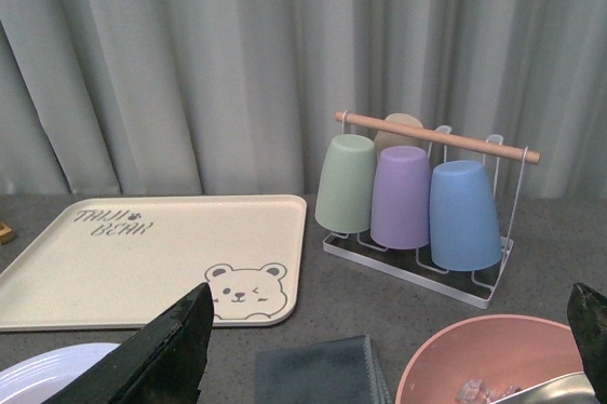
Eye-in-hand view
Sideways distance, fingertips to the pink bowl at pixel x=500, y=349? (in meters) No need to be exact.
right: 0.12

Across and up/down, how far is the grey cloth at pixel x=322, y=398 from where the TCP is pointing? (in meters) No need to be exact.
left: 0.03, down: 0.29

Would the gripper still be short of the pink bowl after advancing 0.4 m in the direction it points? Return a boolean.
False

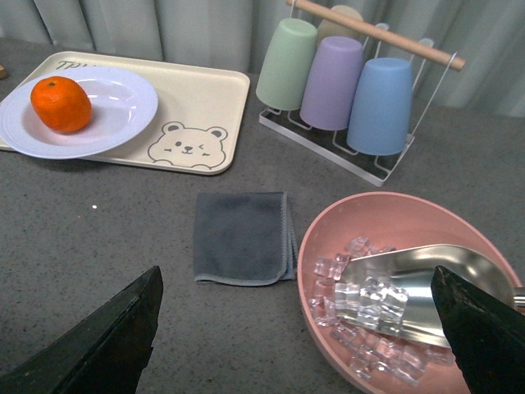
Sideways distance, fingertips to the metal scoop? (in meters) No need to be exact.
right: 0.13

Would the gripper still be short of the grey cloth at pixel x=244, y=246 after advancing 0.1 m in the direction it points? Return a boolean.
True

